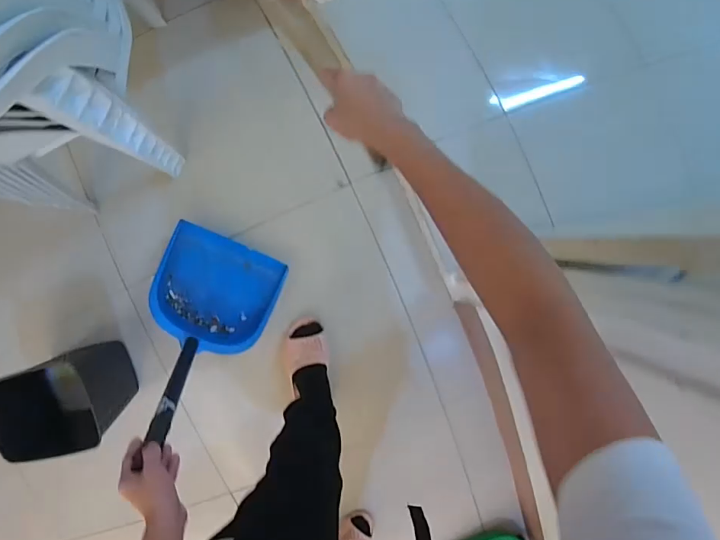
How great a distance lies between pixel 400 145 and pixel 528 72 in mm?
862

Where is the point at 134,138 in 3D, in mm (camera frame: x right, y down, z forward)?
(-371, -230, 701)

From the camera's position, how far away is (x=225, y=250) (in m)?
1.006

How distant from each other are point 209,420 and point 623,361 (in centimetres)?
96.1

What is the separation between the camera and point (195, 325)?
1.037 meters

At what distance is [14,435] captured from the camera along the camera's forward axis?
71.8 centimetres

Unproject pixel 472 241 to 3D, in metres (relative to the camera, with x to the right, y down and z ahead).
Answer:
(0.088, -0.023, 0.358)

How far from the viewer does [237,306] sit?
105.3 cm

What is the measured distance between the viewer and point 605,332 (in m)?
0.484

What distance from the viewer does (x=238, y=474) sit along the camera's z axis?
3.494 feet

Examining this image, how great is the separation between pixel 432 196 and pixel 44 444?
908 mm

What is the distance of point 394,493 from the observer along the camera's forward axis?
1139 mm

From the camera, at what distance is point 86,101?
1.644 feet

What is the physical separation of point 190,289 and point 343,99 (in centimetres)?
72.4

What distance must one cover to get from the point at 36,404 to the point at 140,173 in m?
0.604

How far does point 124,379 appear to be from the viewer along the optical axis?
103.3 centimetres

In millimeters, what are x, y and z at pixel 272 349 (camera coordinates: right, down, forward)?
(-213, 194, 1120)
